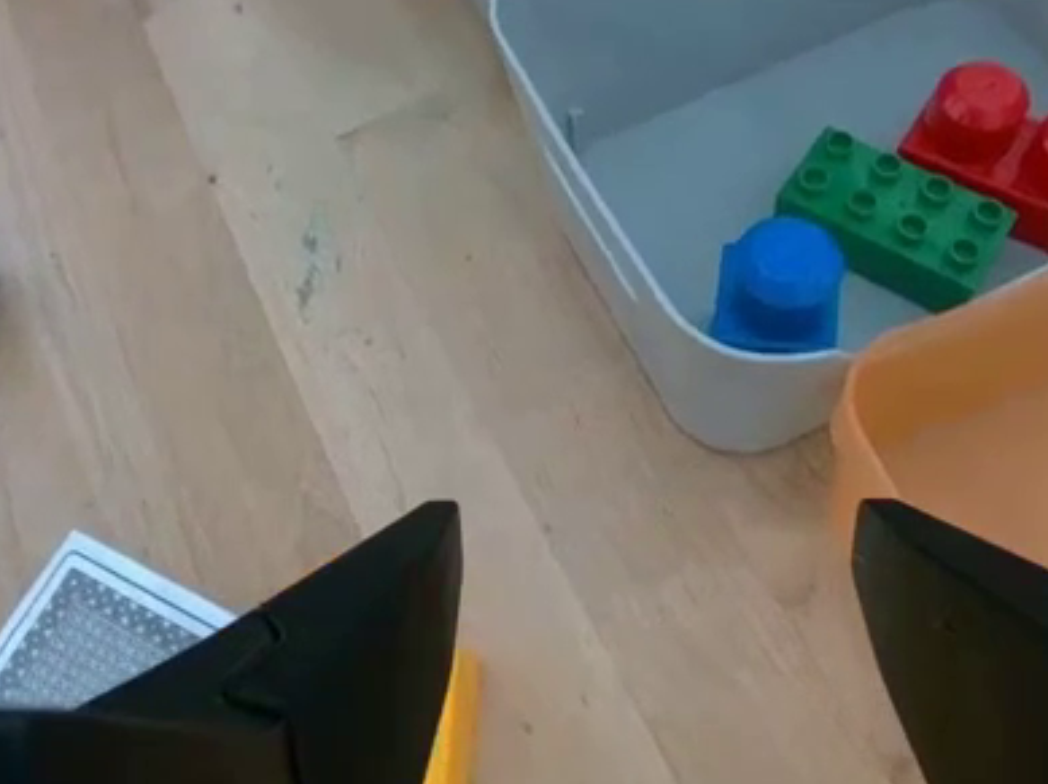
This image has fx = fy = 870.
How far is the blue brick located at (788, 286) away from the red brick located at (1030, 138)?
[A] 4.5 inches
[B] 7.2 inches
A
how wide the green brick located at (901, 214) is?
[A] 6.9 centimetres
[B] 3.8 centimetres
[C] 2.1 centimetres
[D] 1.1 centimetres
B
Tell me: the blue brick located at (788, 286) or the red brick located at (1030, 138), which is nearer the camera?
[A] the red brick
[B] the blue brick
B
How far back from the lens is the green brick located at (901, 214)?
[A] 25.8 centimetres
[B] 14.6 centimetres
A
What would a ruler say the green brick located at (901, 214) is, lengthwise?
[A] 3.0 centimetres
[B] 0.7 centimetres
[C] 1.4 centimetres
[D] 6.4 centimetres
D
